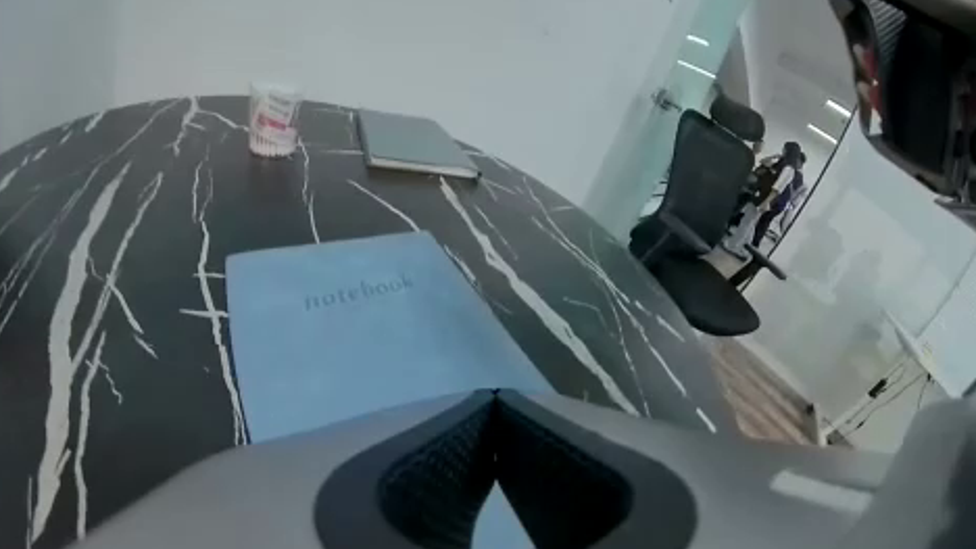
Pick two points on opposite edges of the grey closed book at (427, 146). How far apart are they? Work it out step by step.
True size ≈ 15.1 cm
Endpoints: (362, 138), (464, 151)
Apparent size = √((464 − 362)² + (151 − 138)²) = 103 px
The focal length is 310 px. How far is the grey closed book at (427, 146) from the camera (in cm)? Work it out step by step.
Distance = focal length × true size ÷ apparent size = 310 × 15.1 ÷ 103 = 45.4 cm
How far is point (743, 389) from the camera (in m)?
1.62
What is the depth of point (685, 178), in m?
1.15
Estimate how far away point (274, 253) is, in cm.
19.4
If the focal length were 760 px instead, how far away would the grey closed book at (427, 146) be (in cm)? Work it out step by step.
Distance = focal length × true size ÷ apparent size = 760 × 15.1 ÷ 103 = 111.4 cm
